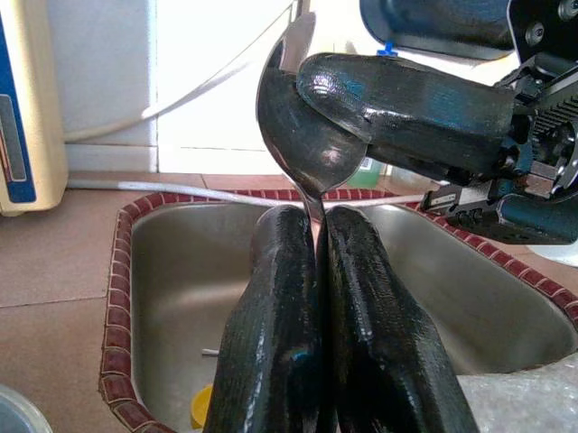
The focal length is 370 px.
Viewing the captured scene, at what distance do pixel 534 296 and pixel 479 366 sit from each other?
0.370ft

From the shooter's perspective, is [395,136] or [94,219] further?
[94,219]

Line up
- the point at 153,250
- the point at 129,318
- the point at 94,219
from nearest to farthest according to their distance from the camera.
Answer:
1. the point at 129,318
2. the point at 94,219
3. the point at 153,250

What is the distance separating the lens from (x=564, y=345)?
34.5 cm

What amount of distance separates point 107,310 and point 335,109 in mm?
223

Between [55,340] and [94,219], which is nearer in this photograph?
[55,340]

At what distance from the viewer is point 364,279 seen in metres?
0.066

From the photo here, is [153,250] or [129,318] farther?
[153,250]

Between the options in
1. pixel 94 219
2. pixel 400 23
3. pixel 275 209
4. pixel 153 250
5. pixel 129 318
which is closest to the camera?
pixel 275 209

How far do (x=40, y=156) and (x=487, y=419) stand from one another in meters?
0.363

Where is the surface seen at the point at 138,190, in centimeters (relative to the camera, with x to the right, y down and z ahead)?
(-18.5, -3.1, 43.9)

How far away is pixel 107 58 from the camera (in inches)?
16.79

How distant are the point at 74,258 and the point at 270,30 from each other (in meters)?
0.364

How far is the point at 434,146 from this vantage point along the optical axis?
0.115 m

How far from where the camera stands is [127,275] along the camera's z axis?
11.86 inches

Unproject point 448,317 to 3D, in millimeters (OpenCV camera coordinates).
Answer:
(211, 138, 492)

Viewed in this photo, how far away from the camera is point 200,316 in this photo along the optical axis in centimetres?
47.0

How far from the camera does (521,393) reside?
0.200 m

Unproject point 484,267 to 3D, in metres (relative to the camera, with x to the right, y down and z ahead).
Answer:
(0.236, 0.063, 0.447)

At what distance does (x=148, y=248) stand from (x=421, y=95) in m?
0.370

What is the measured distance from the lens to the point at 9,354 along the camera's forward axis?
0.211 metres

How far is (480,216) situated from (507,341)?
36.8 cm

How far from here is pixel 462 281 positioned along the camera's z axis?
474 millimetres
